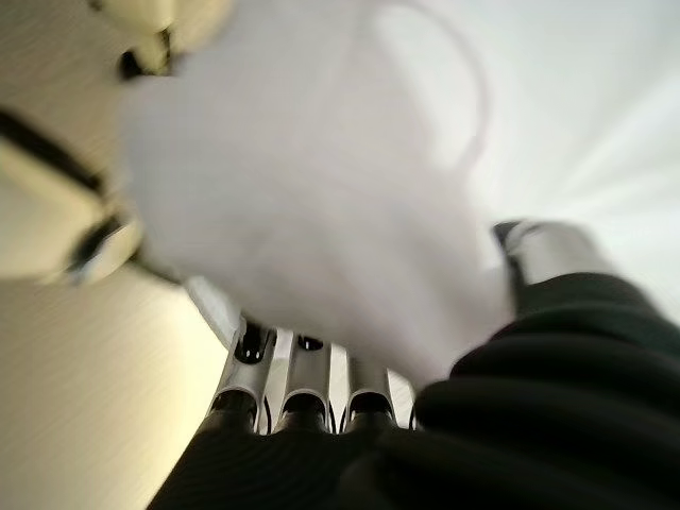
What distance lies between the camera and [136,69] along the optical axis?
18.16 inches

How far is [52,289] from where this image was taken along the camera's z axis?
1.326ft

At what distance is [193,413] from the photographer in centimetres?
41.6

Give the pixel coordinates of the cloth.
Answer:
(318, 213)

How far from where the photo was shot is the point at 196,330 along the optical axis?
423 mm

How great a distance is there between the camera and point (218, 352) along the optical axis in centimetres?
42.7

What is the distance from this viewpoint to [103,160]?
0.437 m
